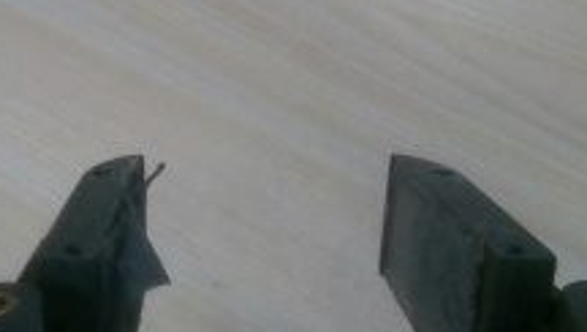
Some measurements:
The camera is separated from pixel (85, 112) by 174mm.
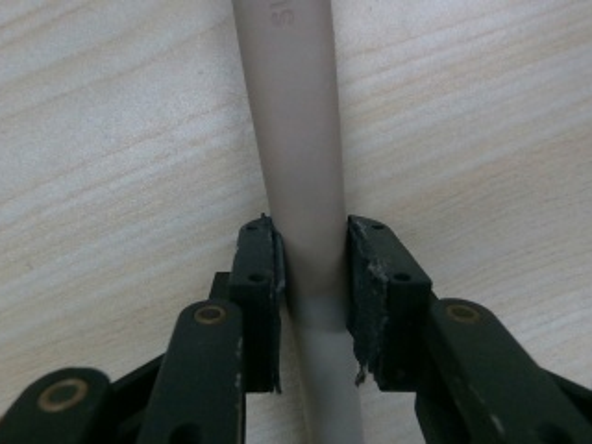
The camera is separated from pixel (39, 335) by 137mm.
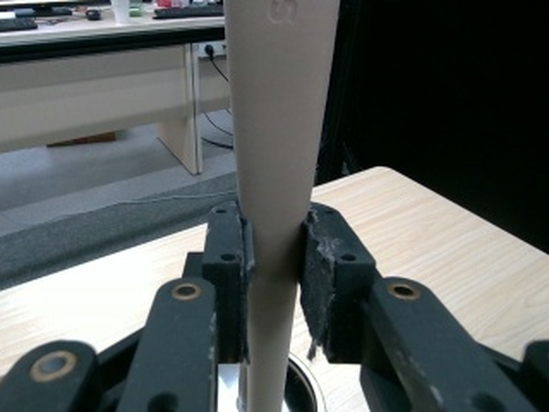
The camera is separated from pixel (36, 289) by 457mm.
